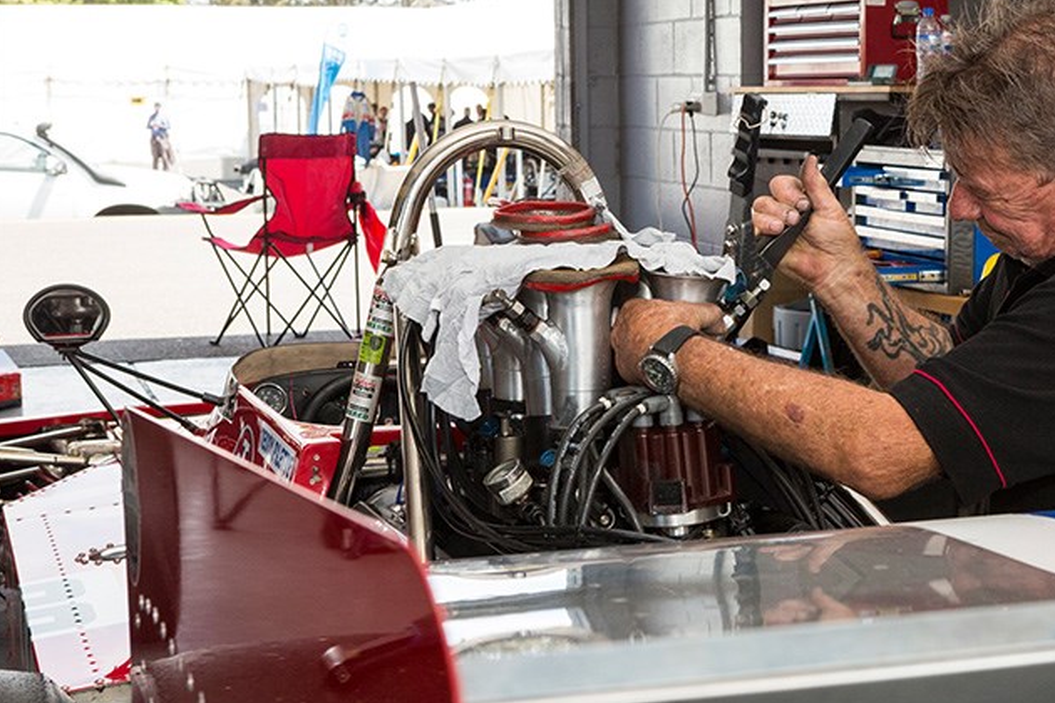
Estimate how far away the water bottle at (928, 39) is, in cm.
621.5
